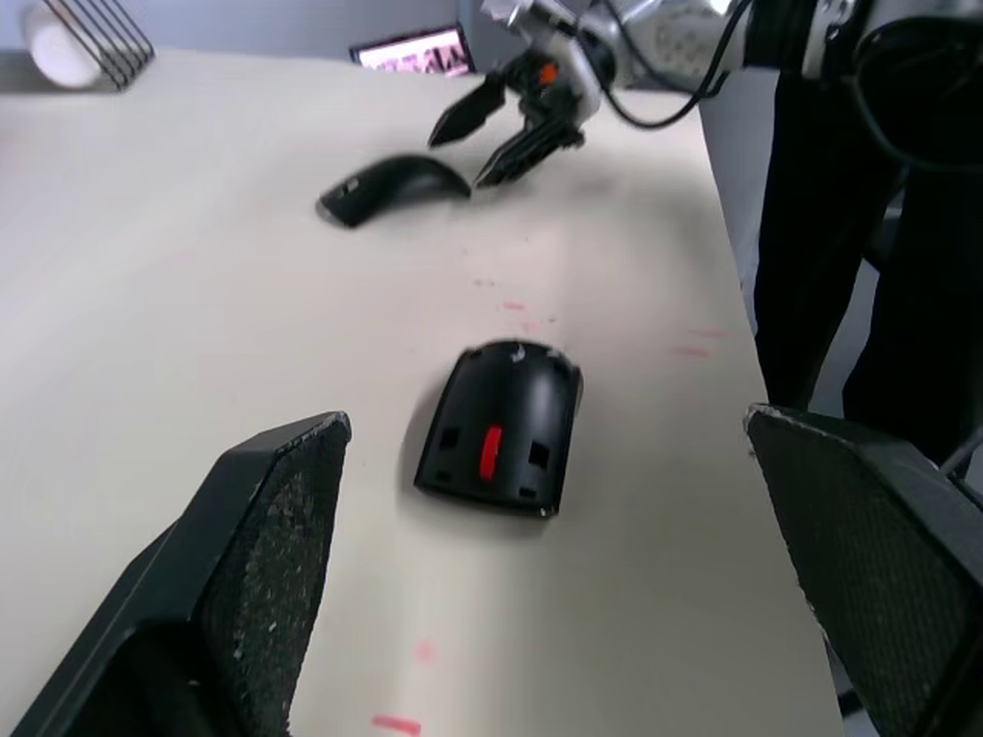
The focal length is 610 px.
1. Let's figure out how wide the glossy black mouse cover at [496, 449] is.
Approximately 54 millimeters.
2. Can you tell how far the glossy black mouse cover at [496, 449] is from the camera?
Approximately 229 millimeters.
